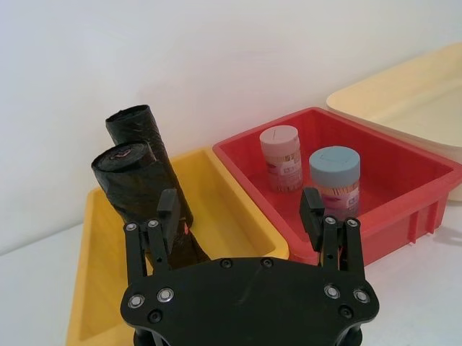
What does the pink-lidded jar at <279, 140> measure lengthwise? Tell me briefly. Roughly 8.9 cm at its longest.
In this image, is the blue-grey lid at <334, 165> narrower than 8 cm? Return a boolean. true
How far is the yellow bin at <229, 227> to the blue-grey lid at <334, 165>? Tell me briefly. About 15.7 cm apart.
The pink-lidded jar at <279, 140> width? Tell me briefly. 4.7 cm
